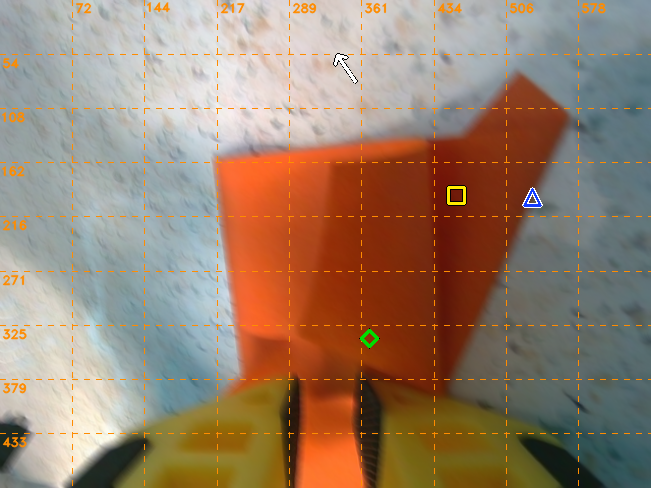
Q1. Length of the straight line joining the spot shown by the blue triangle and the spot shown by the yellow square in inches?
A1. Around 0.5 inches.

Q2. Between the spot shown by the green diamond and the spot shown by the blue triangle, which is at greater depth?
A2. The spot shown by the green diamond is the more distant one.

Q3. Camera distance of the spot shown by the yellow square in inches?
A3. 2.7 inches, roughly.

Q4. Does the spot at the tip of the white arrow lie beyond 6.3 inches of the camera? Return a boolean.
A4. False

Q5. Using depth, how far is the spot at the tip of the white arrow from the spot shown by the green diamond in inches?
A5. approx 2.3 inches

